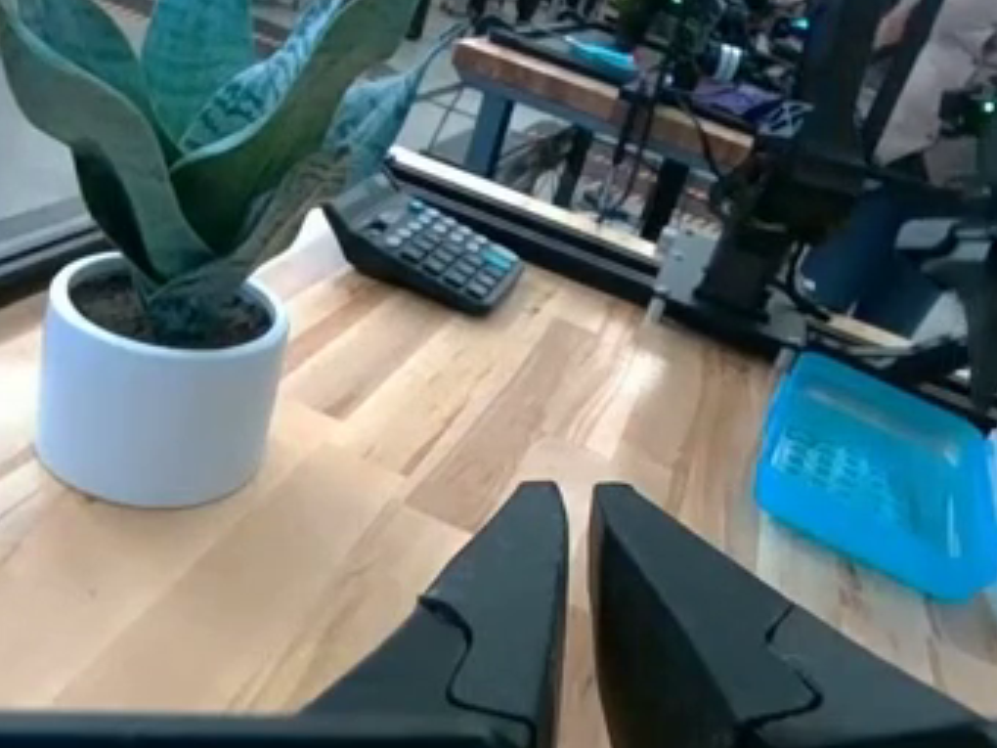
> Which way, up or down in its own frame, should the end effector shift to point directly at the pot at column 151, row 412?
down
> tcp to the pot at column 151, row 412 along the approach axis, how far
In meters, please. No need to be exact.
0.25 meters
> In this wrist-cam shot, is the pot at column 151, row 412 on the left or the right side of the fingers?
left
